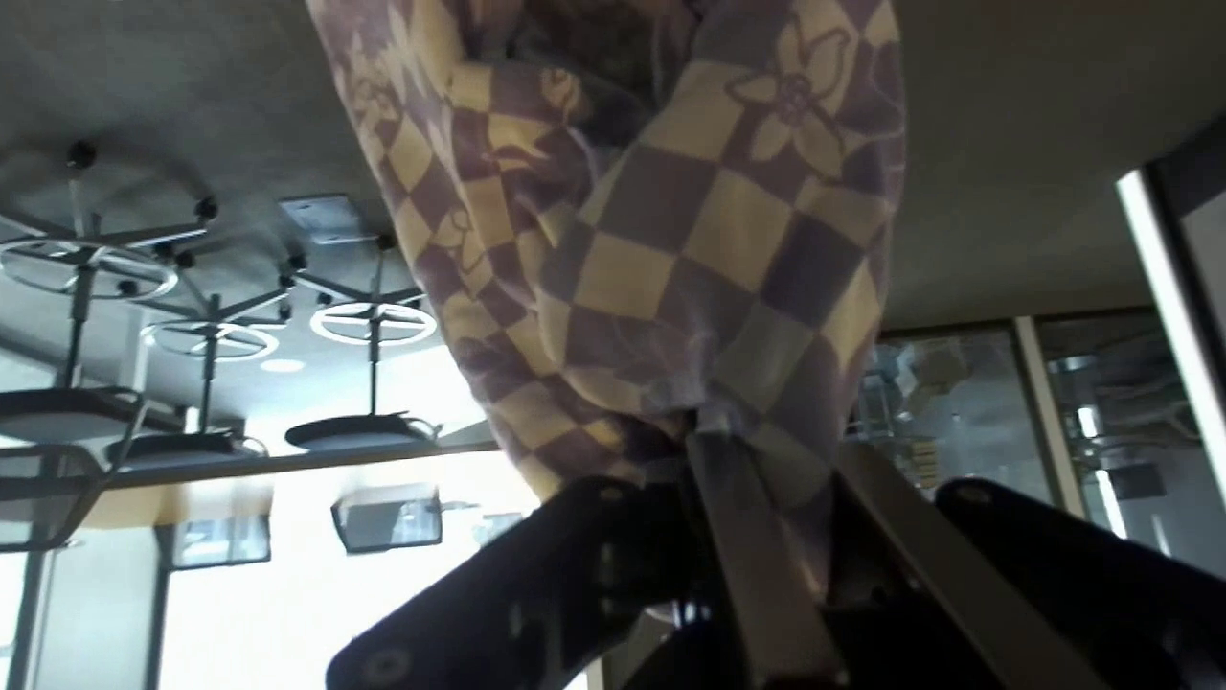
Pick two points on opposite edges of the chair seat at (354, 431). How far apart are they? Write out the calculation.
Actual span ≈ 50.5 cm
Endpoints: (284, 436), (417, 428)
Apparent span = √((417 − 284)² + (436 − 428)²) = 133 px
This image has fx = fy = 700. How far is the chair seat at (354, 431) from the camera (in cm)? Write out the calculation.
Distance from the camera = focal length × actual span ÷ apparent span = 700 × 50.5 ÷ 133 = 265.8 cm
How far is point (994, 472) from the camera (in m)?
4.99
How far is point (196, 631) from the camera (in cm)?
427.3
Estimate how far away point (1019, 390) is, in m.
5.02
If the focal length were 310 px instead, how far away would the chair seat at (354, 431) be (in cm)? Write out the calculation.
Distance from the camera = focal length × actual span ÷ apparent span = 310 × 50.5 ÷ 133 = 117.7 cm
